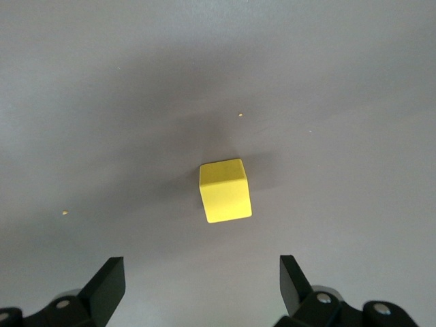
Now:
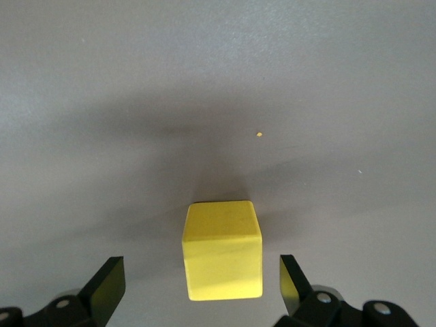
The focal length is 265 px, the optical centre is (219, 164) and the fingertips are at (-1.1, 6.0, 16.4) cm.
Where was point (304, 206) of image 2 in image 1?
[276, 157]
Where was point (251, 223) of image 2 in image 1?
[240, 172]
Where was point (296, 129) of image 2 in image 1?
[264, 108]
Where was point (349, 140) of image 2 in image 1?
[301, 111]
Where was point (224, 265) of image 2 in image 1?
[226, 199]
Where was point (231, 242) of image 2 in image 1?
[229, 185]
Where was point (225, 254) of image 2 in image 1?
[226, 192]
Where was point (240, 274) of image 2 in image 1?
[237, 203]
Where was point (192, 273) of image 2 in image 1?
[208, 206]
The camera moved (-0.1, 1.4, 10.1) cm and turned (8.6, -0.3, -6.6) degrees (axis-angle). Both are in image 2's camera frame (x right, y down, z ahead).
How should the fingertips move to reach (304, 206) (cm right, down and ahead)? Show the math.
In image 1: (276, 157)
Lens distortion: small
Without the rotation = (276, 157) rotated by (-8.6, 0.3, 6.6) degrees = (276, 204)
Shift in x = 276 - 304 = -28 px
Pixels from centre = 276 - 219 = 57 px
Depth = (focal length * move right - pixels from centre * move ahead) / shift = (265 * (-0.1) - 57 * 10.1) / (-28) = (-26.5 - 575.7) / (-28) = -602.2 / (-28) = 21.5 cm
Right of the camera = (x - centre x) * depth / focal length = (304 - 219) * 21.5 / 265 = 6.9 cm
Down from the camera = (y - centre y) * depth / focal length = (206 - 164) * 21.5 / 265 = 3.4 cm
From the fingertips = (right, down, depth) - fingertips = (6.9, 3.4, 21.5) - (-1.1, 6.0, 16.4) = (8.0, -2.6, 5.1) cm
Is that point where the fingertips would close? no
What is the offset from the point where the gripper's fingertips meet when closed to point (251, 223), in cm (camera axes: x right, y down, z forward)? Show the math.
In image 1: (240, 172)
Lens distortion: small
Without the rotation = (240, 172) rotated by (-8.6, 0.3, 6.6) degrees = (238, 215)
Shift in x = 238 - 251 = -13 px
Pixels from centre = 238 - 219 = 19 px
Depth = (focal length * move right - pixels from centre * move ahead) / shift = (265 * (-0.1) - 19 * 10.1) / (-13) = (-26.5 - 191.9) / (-13) = -218.4 / (-13) = 16.8 cm
Right of the camera = (x - centre x) * depth / focal length = (251 - 219) * 16.8 / 265 = 2.0 cm
Down from the camera = (y - centre y) * depth / focal length = (223 - 164) * 16.8 / 265 = 3.7 cm
From the fingertips = (right, down, depth) - fingertips = (2.0, 3.7, 16.8) - (-1.1, 6.0, 16.4) = (3.1, -2.3, 0.4) cm
Is that point where the fingertips would close? no
